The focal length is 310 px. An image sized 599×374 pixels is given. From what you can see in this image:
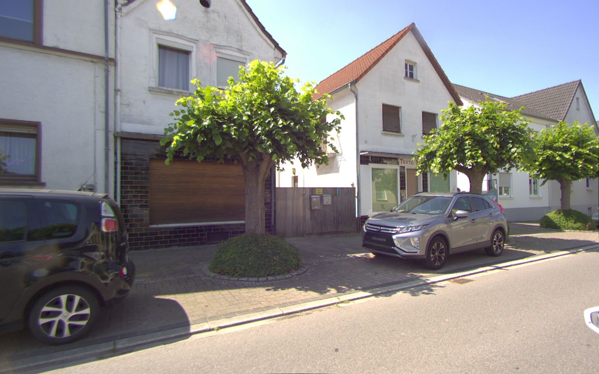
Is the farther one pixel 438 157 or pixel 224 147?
pixel 438 157

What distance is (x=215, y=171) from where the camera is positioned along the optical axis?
979 cm

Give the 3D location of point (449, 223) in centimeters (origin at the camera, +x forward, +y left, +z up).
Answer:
(703, -337, -75)

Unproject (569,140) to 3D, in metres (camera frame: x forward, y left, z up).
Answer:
(13.65, -11.88, 2.08)

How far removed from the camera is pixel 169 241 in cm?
894

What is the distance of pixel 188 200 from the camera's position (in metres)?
9.36

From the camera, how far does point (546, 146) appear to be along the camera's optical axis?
1397 centimetres

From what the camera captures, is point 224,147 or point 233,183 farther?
point 233,183

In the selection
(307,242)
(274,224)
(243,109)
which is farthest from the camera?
(274,224)

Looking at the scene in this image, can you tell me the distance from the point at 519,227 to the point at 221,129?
1415 centimetres

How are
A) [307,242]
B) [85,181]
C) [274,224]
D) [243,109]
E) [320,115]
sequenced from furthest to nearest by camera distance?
[274,224] → [307,242] → [85,181] → [320,115] → [243,109]

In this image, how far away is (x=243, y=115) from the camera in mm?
5844

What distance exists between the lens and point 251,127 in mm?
6065

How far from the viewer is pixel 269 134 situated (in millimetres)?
6197

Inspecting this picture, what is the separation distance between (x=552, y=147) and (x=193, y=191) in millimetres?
15353

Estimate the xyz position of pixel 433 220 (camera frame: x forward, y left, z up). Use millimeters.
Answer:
(6614, -2833, -641)

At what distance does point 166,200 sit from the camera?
904 cm

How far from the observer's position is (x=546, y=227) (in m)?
13.7

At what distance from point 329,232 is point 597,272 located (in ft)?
24.3

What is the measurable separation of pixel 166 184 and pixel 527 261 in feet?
31.9

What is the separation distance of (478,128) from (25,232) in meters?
10.6

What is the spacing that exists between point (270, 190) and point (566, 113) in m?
23.7

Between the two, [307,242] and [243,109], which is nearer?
[243,109]
